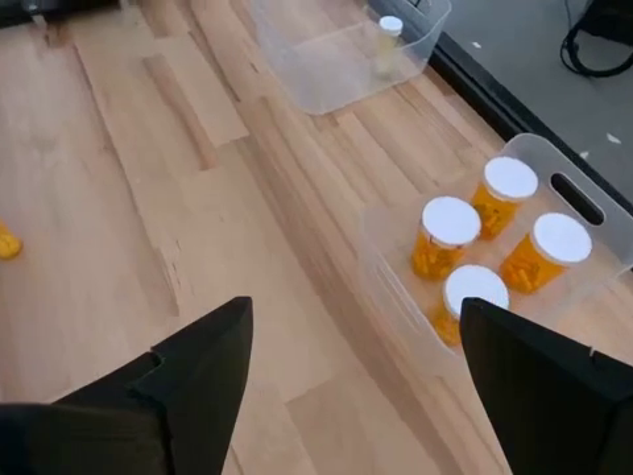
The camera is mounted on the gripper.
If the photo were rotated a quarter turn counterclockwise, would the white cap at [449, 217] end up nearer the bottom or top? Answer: Top.
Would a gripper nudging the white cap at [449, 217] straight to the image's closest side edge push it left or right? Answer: Right.
